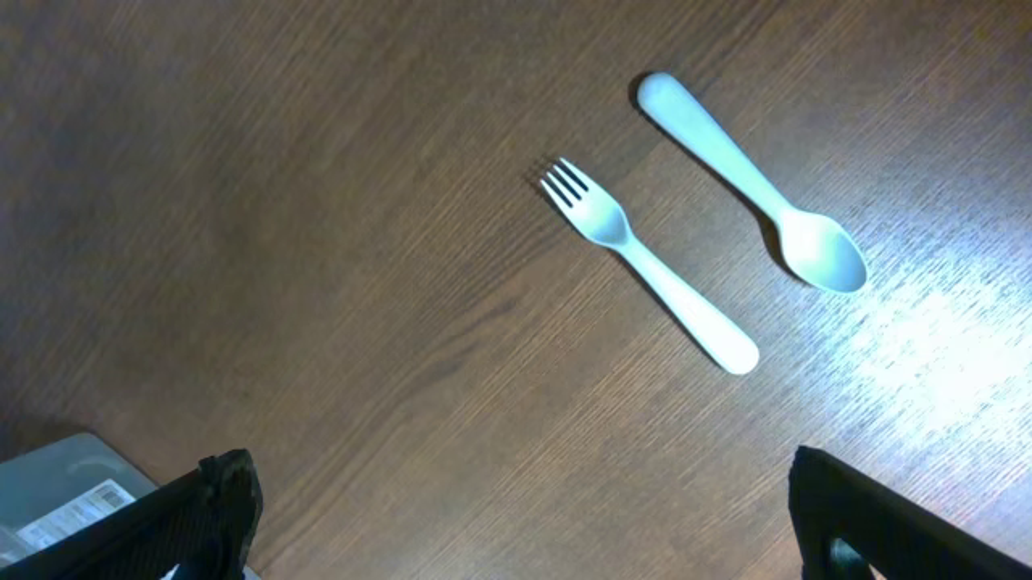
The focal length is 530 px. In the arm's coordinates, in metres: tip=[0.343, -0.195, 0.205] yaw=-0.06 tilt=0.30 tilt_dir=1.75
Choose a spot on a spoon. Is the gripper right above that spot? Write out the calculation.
Spoon: at (745, 182)
Where the gripper would land: (540, 298)
Offset right in the image ~ 0.109 m
Offset up in the image ~ 0.066 m
Image right, in the arm's axes = (cos(yaw), sin(yaw)) = (cos(-0.06), sin(-0.06)) = (0.998, -0.060)
Image up, in the arm's axes = (-sin(yaw), cos(yaw)) = (0.060, 0.998)
Move = offset right * image right + offset up * image up = 0.109 * (0.998, -0.060) + 0.066 * (0.060, 0.998) = (0.113, 0.059) m
Goal = tip + move = (0.343, -0.195) + (0.113, 0.059) = (0.456, -0.136) m
Length of the move = sqrt(0.113**2 + 0.059**2) = 0.127 m
Lined up (within 0.02 m)? 0.127 >= 0.02, so no
